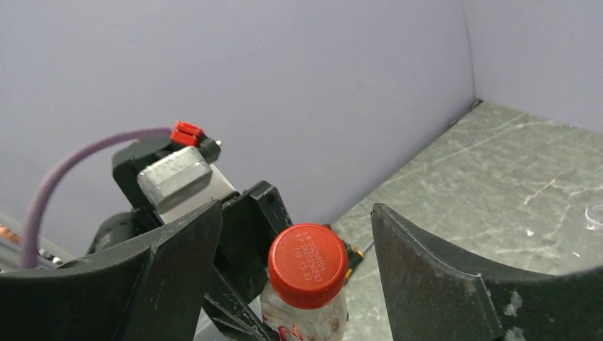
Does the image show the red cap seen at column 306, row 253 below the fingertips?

Yes.

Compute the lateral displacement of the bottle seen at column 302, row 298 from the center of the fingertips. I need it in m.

That's 0.004 m to the right.

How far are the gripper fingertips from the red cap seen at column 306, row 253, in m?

It measures 0.022 m.

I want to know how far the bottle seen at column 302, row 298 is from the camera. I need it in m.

That's 0.137 m.

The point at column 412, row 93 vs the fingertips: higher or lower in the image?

The point at column 412, row 93 is higher in the image.

